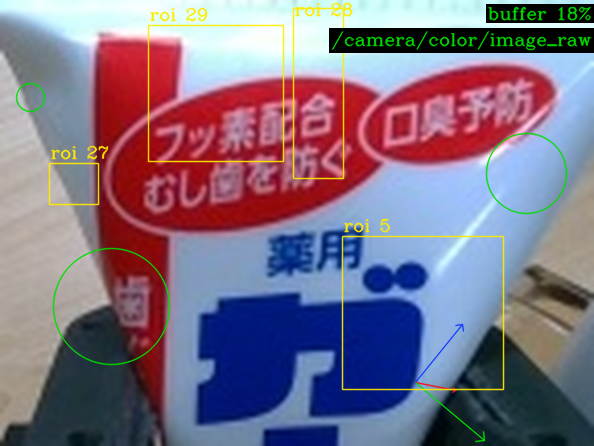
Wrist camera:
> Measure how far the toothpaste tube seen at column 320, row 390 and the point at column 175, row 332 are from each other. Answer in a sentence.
The direct distance between the toothpaste tube seen at column 320, row 390 and the point at column 175, row 332 works out to 0.6 in.
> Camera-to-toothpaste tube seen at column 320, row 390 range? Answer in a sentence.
The distance between the lens and the toothpaste tube seen at column 320, row 390 is 3.2 in.
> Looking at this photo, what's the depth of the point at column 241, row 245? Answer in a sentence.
Measured from the camera, the point at column 241, row 245 is 3.0 in away.
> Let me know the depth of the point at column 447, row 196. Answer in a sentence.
The camera sees the point at column 447, row 196 at a depth of 3.0 in.
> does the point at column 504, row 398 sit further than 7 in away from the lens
nope
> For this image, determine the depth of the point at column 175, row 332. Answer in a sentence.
From the lens, the point at column 175, row 332 is about 3.1 in away.
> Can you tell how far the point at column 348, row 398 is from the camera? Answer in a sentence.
In camera coordinates, the point at column 348, row 398 has a depth of 3.2 in.
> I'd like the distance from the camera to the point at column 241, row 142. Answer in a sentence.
Judging by eye, the point at column 241, row 142 is 2.9 in from the camera.
